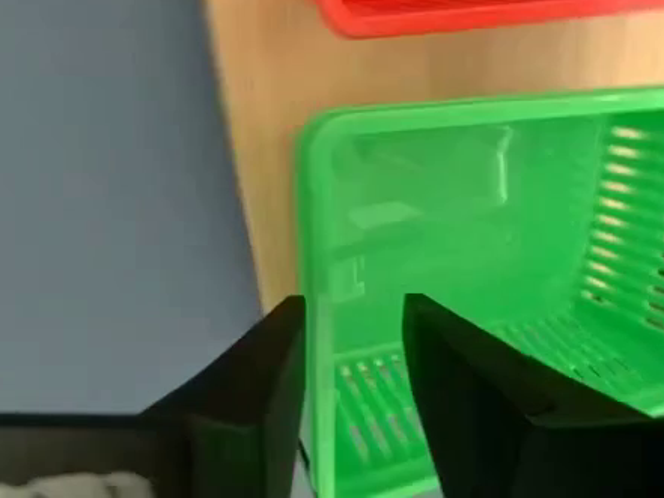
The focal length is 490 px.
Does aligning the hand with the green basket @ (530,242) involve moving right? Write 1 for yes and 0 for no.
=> 1
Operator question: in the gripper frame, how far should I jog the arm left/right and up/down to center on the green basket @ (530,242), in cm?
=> right by 8.4 cm and down by 2.1 cm
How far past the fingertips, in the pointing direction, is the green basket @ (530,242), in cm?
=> 9.3 cm
